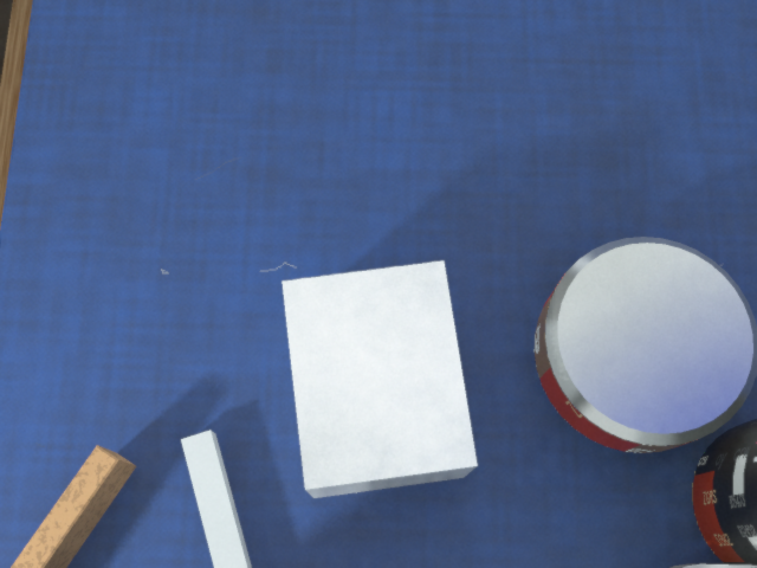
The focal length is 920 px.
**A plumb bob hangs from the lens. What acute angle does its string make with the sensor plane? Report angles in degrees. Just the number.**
74

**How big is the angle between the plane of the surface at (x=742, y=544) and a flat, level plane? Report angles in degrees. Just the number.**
90

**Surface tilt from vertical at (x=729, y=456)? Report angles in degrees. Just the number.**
0

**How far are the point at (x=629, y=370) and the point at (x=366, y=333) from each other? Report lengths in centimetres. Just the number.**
10

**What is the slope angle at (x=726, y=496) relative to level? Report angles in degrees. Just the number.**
90

